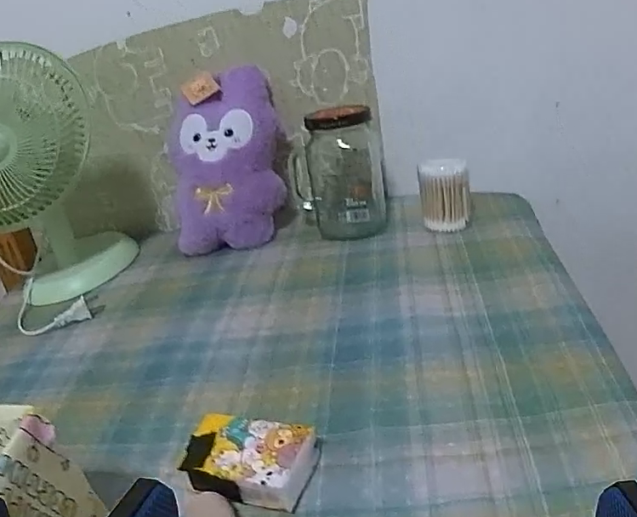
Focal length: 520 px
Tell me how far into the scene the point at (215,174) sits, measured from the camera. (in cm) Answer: Approx. 60.5 cm.
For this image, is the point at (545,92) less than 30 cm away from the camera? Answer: Nope.
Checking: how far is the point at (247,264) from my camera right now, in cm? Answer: Approx. 59.2 cm.
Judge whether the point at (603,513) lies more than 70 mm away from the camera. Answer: Yep.
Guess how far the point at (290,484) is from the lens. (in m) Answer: Approx. 0.265 m.
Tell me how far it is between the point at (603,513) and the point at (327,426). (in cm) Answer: Approx. 24.9 cm.
